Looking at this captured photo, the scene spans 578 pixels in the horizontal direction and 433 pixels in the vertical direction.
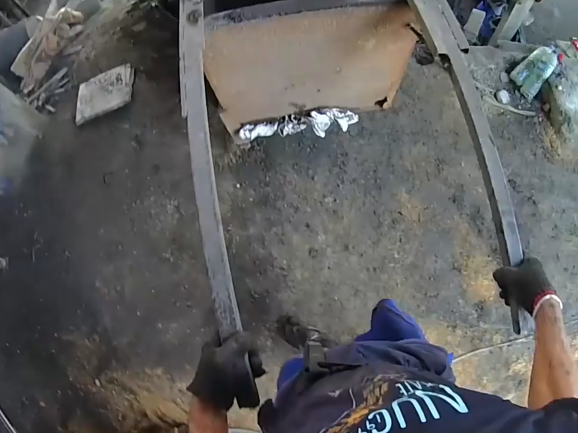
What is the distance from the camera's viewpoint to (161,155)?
1590mm

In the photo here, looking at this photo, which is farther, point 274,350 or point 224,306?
point 274,350

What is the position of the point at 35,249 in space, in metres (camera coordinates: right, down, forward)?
(-1.370, 0.198, 1.527)

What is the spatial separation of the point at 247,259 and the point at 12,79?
2.840 metres

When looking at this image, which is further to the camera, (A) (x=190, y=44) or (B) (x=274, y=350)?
(B) (x=274, y=350)

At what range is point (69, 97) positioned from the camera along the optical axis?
1.765 meters

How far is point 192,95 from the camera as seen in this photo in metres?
0.632

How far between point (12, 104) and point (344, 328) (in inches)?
80.28

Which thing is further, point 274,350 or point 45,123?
point 45,123

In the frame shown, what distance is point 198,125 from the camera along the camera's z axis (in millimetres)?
612

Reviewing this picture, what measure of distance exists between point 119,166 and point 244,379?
1.405m

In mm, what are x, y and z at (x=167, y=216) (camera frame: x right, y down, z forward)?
(-549, 2, 1520)

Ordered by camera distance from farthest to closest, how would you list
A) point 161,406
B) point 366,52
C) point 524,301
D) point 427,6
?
point 161,406, point 366,52, point 427,6, point 524,301

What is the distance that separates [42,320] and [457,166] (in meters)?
2.219

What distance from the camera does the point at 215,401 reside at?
1.574 ft

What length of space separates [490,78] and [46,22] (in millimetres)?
2987

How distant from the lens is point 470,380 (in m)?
1.287

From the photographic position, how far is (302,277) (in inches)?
55.86

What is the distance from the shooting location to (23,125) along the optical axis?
5.169 ft

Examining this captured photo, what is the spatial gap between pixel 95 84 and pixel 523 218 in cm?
236.9

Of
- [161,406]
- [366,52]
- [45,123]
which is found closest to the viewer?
[366,52]

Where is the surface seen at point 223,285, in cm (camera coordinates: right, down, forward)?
(-10.7, 11.1, 55.5)

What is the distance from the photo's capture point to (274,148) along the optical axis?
1.519 metres
